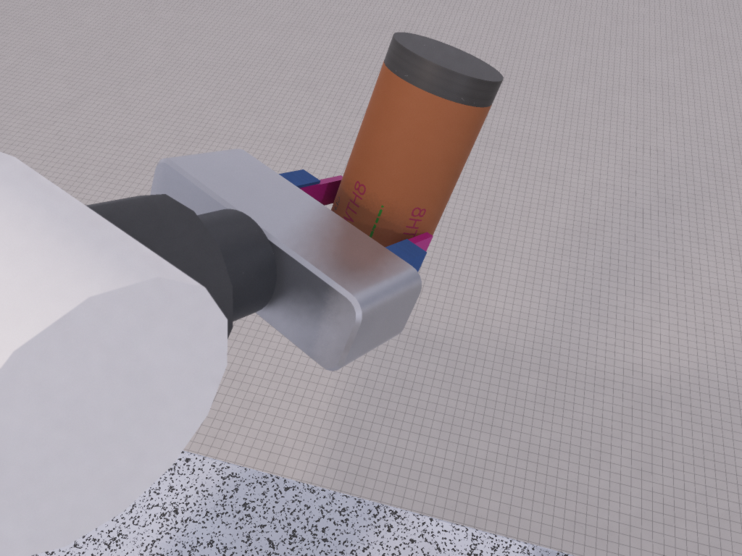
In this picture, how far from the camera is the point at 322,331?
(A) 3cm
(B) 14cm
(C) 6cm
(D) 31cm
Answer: D
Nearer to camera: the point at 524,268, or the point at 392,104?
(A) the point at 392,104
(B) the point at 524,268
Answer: A
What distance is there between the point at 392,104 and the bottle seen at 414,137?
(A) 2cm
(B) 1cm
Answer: A
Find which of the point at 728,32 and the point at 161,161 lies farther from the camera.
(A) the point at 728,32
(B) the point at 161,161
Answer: A
